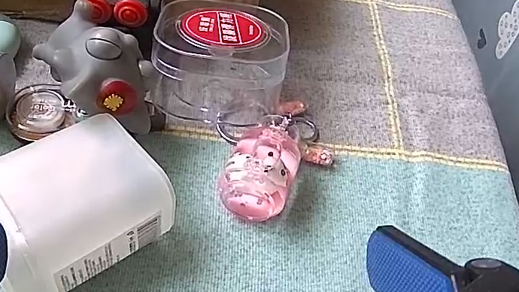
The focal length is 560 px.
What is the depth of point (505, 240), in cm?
26.6
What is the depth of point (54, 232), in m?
0.213
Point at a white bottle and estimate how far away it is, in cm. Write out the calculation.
Pixel: (80, 197)
Opposite edges: (37, 141), (104, 268)
Apparent size = √((104 − 37)² + (268 − 141)²) = 144 px
Real size ≈ 6.3 cm
Depth = focal length × real size ÷ apparent size = 560 × 6.3 ÷ 144 = 24.5 cm
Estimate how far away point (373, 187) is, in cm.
28.9
